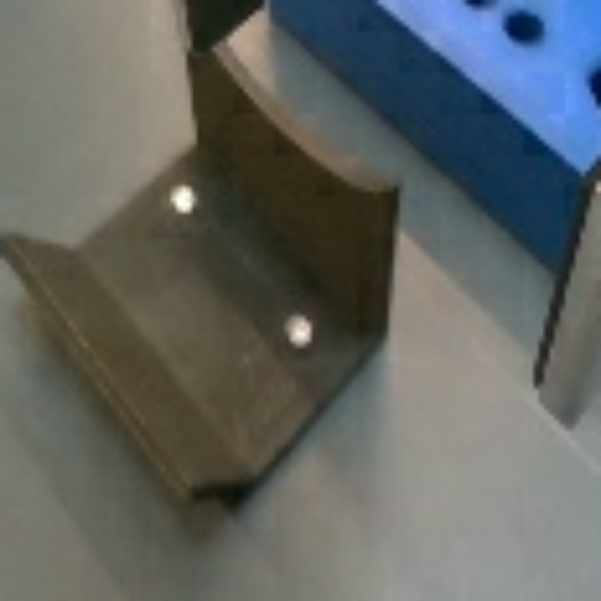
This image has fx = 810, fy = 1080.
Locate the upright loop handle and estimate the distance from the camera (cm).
There isn't an upright loop handle in this view.
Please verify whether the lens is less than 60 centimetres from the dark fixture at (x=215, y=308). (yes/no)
Yes
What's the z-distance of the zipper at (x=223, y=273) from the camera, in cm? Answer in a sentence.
No zipper in view, so I can't say.
